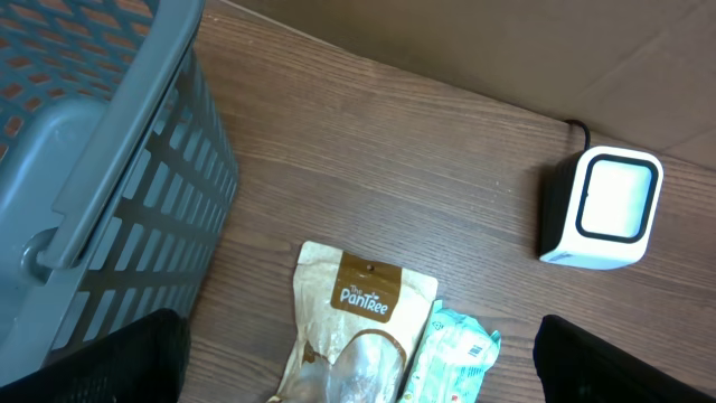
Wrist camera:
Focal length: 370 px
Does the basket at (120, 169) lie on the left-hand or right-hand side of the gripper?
Left

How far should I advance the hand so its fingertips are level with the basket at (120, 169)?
5.6 cm

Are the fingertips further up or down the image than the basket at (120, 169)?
Down

